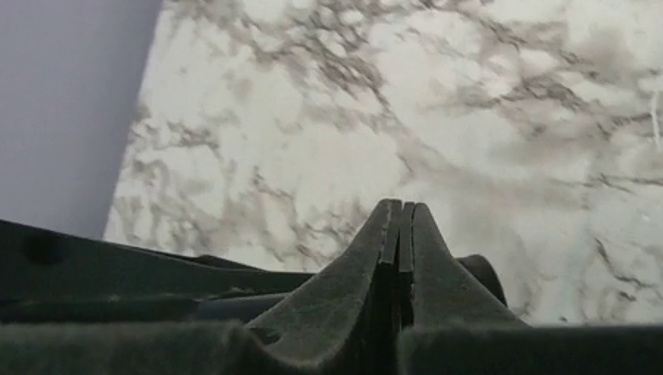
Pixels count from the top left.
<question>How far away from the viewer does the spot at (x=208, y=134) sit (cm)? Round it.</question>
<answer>54</answer>
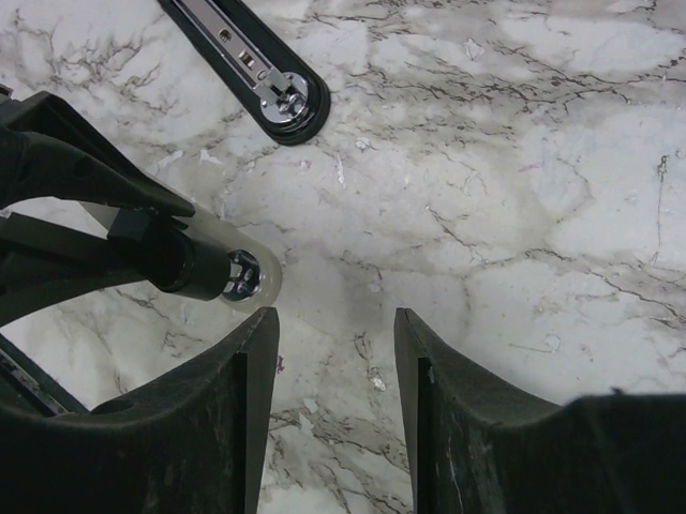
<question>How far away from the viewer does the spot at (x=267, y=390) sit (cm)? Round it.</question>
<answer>14</answer>
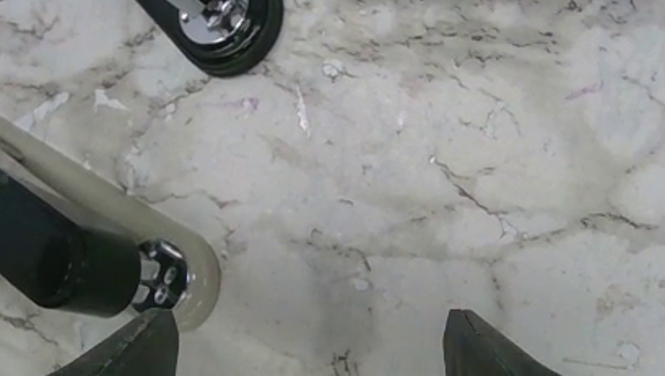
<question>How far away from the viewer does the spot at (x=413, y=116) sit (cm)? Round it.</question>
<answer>23</answer>
